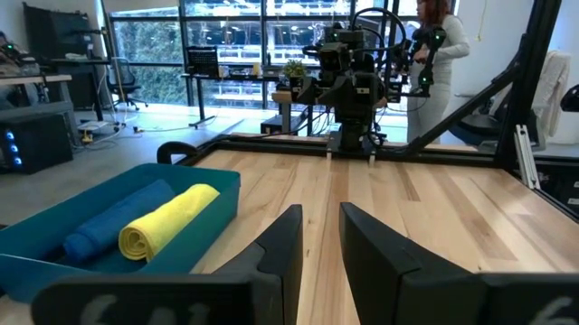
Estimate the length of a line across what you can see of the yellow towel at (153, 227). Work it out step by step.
Physical size ≈ 14.4 cm
Edge pixels: (124, 256), (199, 184)
Apparent size = √((199 - 124)² + (256 - 184)²) = 104 px
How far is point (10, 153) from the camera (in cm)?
274.6
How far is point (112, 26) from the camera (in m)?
3.89
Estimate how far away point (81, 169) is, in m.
2.83
